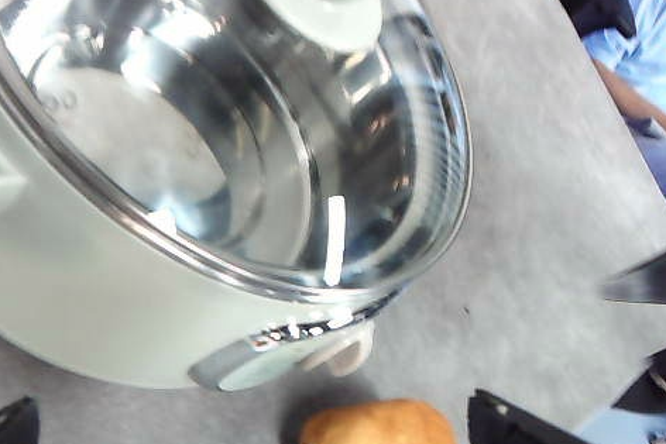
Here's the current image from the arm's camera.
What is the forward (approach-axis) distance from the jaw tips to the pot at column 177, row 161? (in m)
0.270 m from the fingertips.
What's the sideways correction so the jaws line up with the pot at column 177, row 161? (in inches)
1.8 in left, more or less.
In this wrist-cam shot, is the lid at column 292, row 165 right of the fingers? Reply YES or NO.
YES
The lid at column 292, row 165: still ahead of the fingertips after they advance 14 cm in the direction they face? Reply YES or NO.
YES
